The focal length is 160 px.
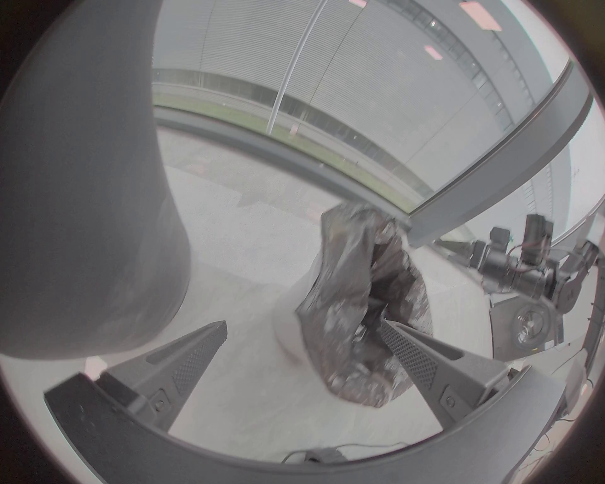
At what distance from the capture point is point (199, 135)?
0.453m

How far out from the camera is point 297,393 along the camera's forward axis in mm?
298

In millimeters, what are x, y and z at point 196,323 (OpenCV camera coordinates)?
(-218, 164, 279)

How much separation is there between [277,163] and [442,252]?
0.978 meters

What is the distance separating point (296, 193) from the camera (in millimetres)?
513

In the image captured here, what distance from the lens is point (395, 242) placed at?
0.705 ft

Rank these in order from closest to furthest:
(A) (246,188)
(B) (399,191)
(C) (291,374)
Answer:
(C) (291,374) → (A) (246,188) → (B) (399,191)

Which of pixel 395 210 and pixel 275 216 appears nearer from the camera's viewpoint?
pixel 275 216

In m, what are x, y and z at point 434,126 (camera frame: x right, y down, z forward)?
(0.435, -0.391, 0.377)

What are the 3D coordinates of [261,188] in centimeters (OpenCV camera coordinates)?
(-12.5, -16.3, 46.6)

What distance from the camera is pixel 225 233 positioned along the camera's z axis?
14.70 inches

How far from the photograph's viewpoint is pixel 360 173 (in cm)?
59.7

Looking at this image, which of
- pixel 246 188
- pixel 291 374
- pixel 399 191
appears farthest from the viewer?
pixel 399 191

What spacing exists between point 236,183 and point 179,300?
0.337m

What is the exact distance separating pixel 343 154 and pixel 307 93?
24.9cm

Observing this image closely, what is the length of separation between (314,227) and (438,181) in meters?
0.574

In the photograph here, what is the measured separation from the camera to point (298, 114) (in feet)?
1.495

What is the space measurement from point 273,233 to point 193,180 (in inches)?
10.83

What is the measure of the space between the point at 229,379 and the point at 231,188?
0.470 metres

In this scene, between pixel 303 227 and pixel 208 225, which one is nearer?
pixel 208 225

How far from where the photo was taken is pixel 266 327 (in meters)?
0.336

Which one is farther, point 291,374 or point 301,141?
point 301,141

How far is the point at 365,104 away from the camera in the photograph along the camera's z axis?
0.391 meters
